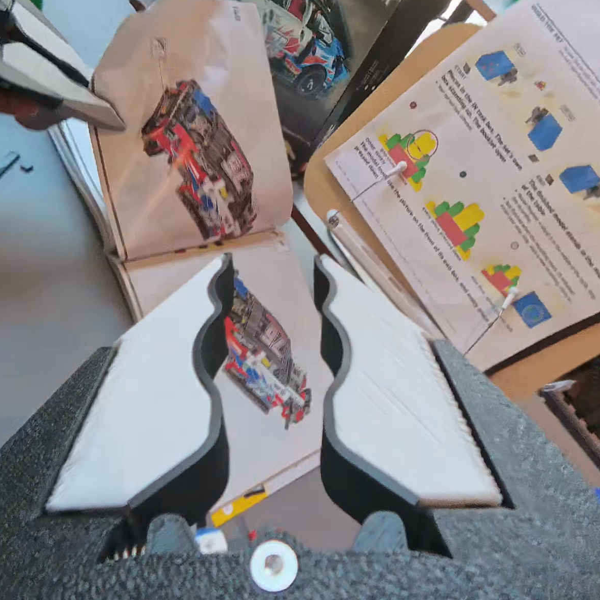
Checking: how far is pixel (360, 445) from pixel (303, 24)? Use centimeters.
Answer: 54.6 centimeters
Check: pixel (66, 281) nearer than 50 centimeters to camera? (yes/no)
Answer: yes
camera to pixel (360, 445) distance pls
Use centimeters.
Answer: 7.2 centimeters
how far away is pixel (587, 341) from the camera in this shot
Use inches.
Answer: 16.3 inches
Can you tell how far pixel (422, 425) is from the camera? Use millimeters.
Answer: 76 millimeters
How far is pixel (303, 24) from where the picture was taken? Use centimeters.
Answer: 49.1 centimeters
